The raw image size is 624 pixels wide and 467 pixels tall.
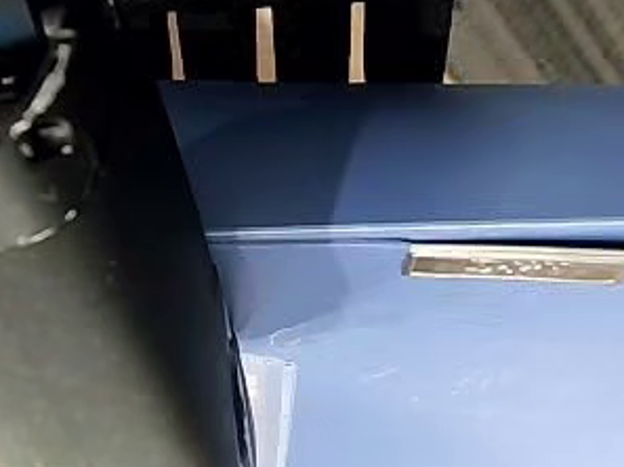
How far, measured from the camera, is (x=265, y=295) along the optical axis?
127mm

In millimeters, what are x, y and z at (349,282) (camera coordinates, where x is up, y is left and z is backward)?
(-9, -7, -127)

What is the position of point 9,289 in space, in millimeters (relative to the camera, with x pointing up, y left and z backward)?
(-7, 36, -72)

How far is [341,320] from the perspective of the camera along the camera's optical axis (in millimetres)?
138

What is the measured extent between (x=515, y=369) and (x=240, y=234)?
0.07 metres

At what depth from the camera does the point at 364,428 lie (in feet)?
0.57

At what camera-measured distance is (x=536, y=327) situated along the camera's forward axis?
13.9 centimetres

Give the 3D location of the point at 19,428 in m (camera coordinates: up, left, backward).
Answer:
(-0.027, 0.041, -0.086)

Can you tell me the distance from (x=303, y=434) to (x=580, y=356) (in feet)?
0.24

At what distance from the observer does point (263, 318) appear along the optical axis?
13.4cm

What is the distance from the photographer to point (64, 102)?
2.55 inches

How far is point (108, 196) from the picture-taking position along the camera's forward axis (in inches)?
2.85

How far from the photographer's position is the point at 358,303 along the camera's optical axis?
133 millimetres

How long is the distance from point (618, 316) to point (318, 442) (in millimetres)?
85

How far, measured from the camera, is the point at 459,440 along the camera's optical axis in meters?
0.17

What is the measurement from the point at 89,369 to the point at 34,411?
0.033ft

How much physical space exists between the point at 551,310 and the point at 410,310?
0.089ft

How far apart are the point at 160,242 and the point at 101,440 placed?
0.105ft
